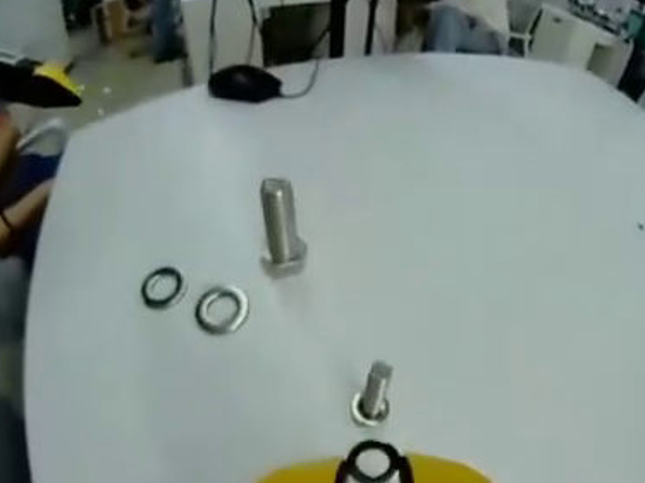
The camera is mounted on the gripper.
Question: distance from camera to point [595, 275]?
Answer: Point [595, 275] sits about 24.6 cm away.

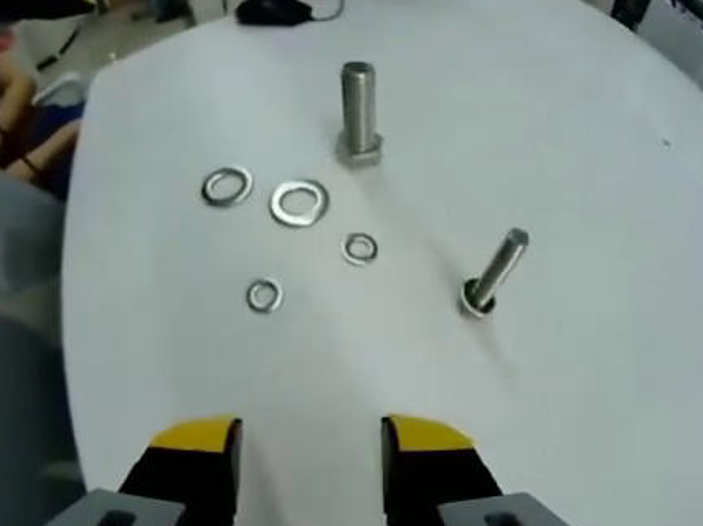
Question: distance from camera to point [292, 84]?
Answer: Point [292, 84] sits about 28.3 cm away.

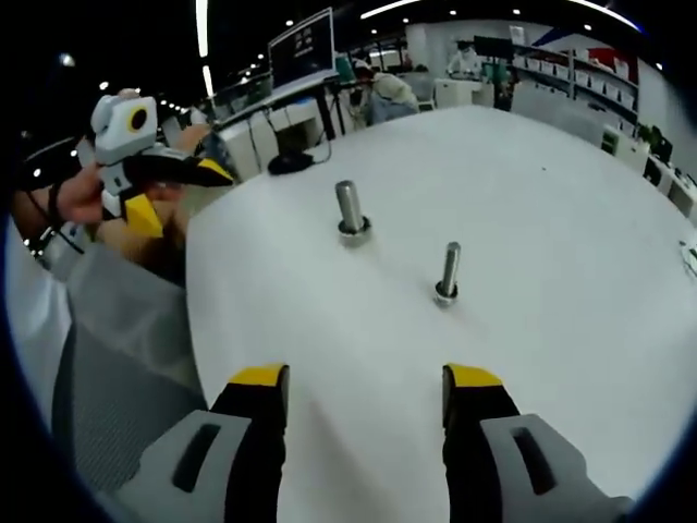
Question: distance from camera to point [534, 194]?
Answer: Point [534, 194] sits about 25.8 cm away.

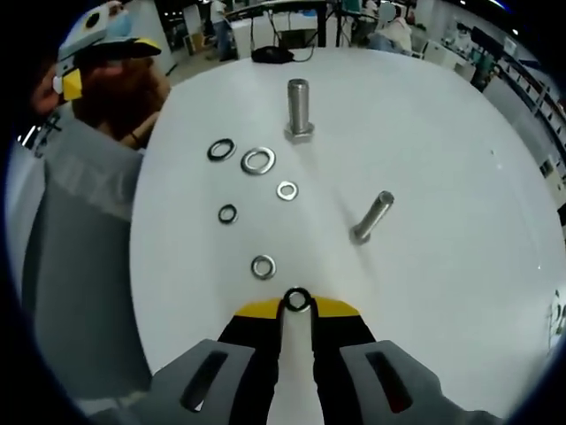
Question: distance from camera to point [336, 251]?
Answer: Point [336, 251] sits about 14.0 cm away.

